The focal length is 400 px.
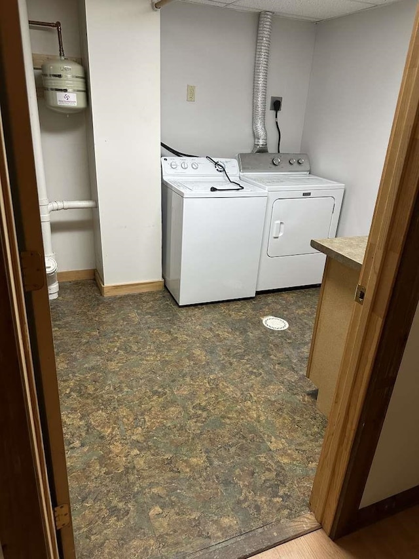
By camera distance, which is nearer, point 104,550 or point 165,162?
point 104,550

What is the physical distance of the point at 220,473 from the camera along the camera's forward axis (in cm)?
167

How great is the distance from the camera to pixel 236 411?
2021mm

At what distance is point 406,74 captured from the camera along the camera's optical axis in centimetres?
98

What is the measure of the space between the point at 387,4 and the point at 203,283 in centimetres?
234

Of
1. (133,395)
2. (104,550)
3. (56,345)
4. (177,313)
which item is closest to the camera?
(104,550)

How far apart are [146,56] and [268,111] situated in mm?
1323

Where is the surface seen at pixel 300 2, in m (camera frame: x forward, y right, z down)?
(2.79, 0.63, -1.92)

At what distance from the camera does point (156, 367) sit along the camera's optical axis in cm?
231

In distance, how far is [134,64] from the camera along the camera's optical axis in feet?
8.60

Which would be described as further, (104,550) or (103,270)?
(103,270)

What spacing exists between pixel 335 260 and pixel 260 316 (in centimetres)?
124

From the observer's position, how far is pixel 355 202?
10.7 feet

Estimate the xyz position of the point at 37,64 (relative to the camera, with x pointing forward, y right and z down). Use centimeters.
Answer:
(268, -115, -143)

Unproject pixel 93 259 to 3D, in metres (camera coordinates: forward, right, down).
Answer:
(3.40, -0.99, -0.17)

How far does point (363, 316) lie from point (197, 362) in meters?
1.38

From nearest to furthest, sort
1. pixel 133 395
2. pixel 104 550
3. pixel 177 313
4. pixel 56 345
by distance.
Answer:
pixel 104 550, pixel 133 395, pixel 56 345, pixel 177 313

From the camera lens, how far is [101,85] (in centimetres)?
260

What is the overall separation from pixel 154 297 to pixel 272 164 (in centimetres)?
157

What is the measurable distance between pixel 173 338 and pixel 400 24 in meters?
2.63

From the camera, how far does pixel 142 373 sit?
226 cm

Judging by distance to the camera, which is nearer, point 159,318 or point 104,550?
point 104,550

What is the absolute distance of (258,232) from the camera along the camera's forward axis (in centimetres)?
305
